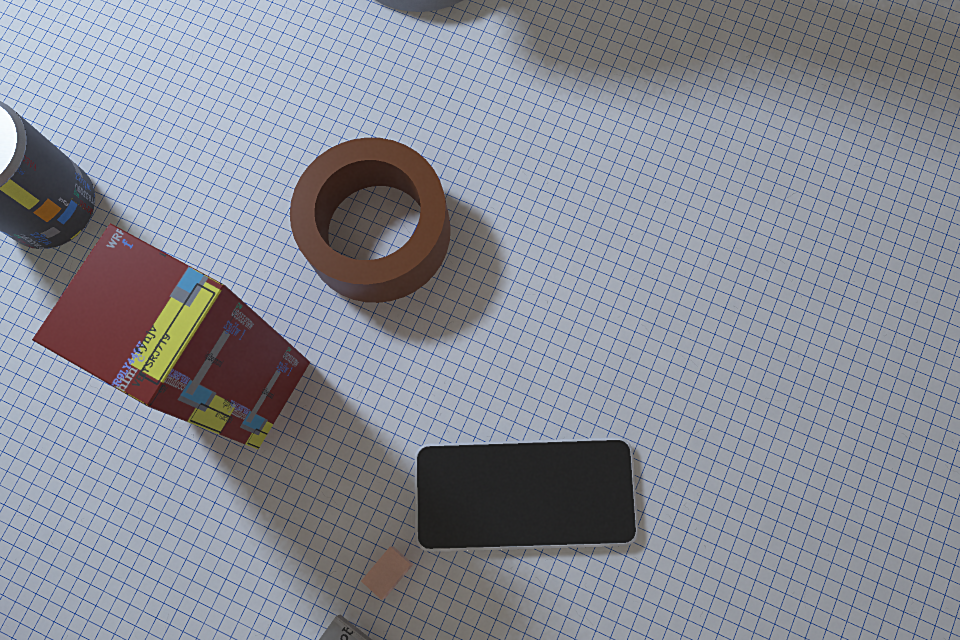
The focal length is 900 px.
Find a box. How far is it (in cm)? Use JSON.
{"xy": [173, 339], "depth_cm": 46.5}
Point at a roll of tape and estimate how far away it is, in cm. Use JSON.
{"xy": [354, 176], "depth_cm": 67.3}
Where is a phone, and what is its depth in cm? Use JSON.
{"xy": [525, 494], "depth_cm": 62.7}
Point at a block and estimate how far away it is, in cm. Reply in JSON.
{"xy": [387, 572], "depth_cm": 60.8}
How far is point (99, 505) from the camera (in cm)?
64.6
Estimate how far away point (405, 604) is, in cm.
62.0
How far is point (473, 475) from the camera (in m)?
0.631
